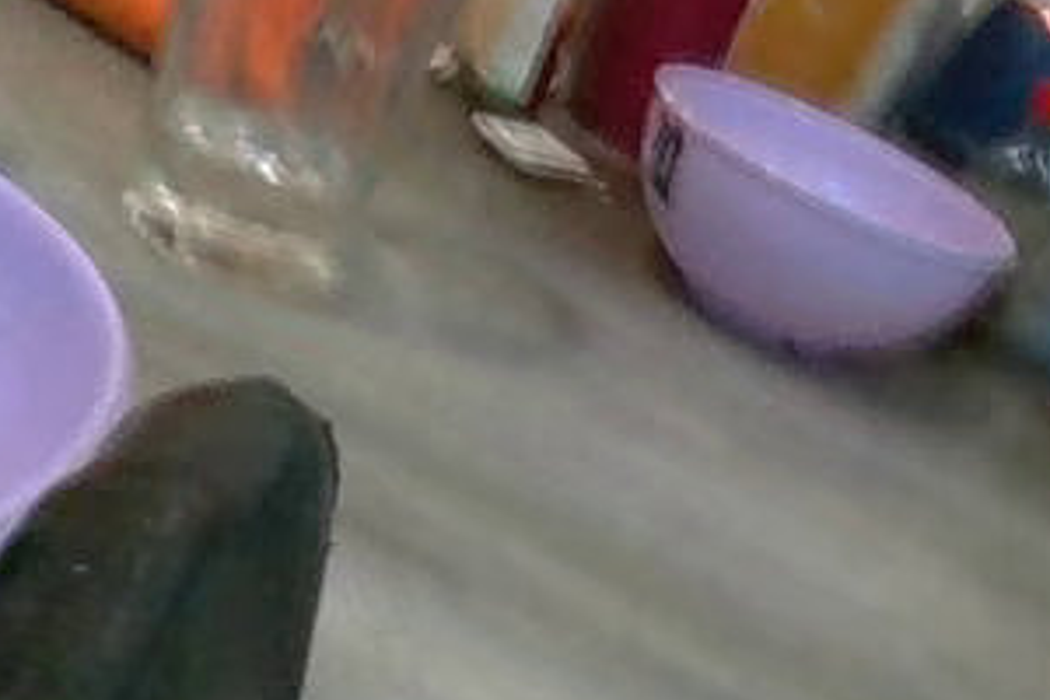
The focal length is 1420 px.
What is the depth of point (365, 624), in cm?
25.8
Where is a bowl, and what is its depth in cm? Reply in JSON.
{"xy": [813, 232], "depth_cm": 44.8}
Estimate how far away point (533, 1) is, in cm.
58.4
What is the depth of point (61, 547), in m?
0.07
